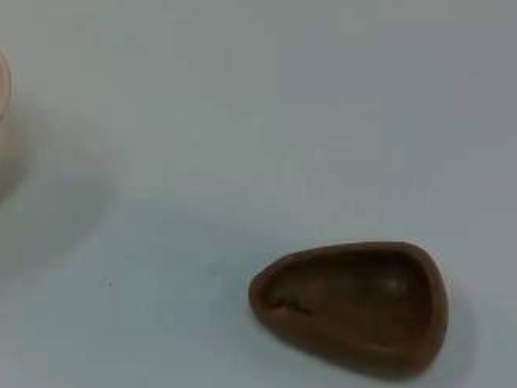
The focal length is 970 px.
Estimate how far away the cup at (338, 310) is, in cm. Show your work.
Physical size ≈ 9.1 cm
Opposite edges: (252, 310), (447, 310)
Size in pixels = 447 − 252 = 195 px
Distance from the camera = focal length × physical size ÷ size in pixels = 970 × 9.1 ÷ 195 = 45.3 cm
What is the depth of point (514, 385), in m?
0.46
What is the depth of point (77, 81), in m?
0.61
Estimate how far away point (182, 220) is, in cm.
53.2
